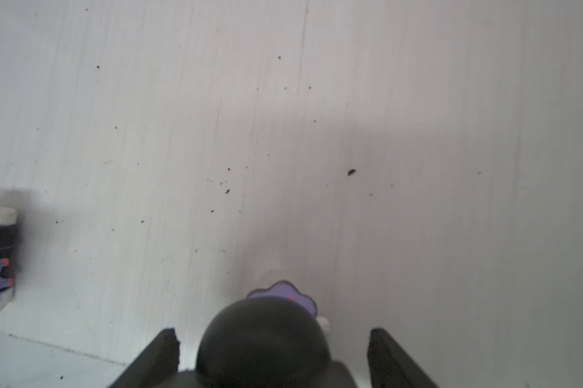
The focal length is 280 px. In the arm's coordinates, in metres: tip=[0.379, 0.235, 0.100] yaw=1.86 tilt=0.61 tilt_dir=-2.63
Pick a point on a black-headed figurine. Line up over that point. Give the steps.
Black-headed figurine: pixel (262, 359)
Spot straight below the gripper: (267, 343)
Offset right in the image ≈ 0.003 m
Offset up in the image ≈ 0.007 m (measured in the arm's xy plane; from this camera angle, the point appears below the landing spot)
Image right, in the arm's axes = (cos(yaw), sin(yaw)) = (cos(1.86), sin(1.86)) = (-0.285, 0.958)
Image up, in the arm's axes = (-sin(yaw), cos(yaw)) = (-0.958, -0.285)
Move = offset right * image right + offset up * image up = 0.003 * (-0.285, 0.958) + 0.007 * (-0.958, -0.285) = (-0.008, 0.001) m
New position = tip + move = (0.379, 0.235) + (-0.008, 0.001) = (0.371, 0.236) m
Distance to move = sqrt((-0.008)^2 + 0.001^2) = 0.008 m
Lined up already (within 0.02 m)? 0.008 < 0.02, so yes
